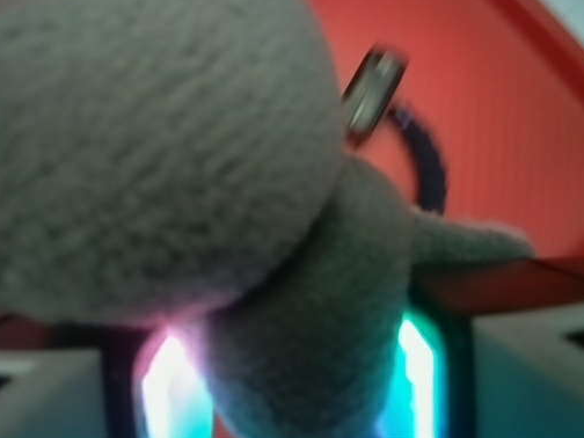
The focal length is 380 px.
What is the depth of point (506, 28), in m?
0.237
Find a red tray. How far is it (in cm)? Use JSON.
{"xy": [535, 106], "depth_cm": 23.4}
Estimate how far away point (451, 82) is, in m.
0.238
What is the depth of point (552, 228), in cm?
23.0
